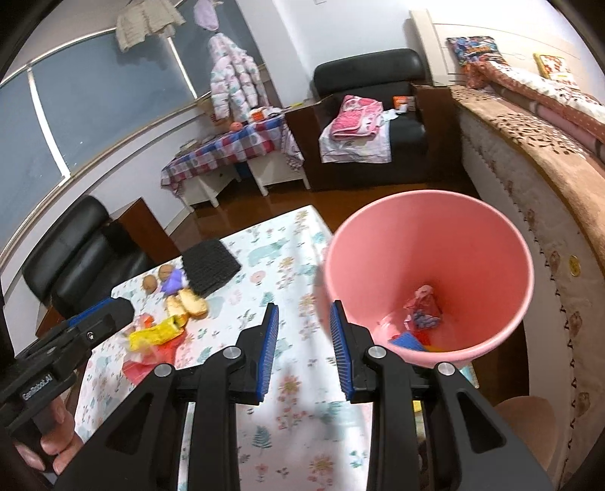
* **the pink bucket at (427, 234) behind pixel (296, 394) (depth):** 11.9 cm
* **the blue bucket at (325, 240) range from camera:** can't see any blue bucket
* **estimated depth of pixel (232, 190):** 205.4 cm
